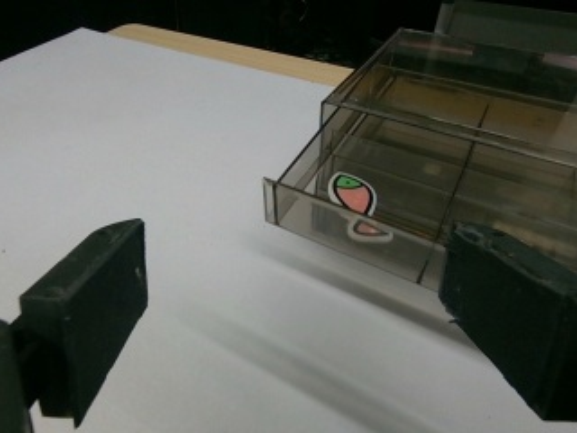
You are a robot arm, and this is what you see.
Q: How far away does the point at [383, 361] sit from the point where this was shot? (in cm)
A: 22.2 centimeters or so.
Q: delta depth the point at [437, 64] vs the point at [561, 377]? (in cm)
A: That's about 20.8 centimeters.
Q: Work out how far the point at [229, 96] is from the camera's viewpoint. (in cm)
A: I'd say 43.1 centimeters.
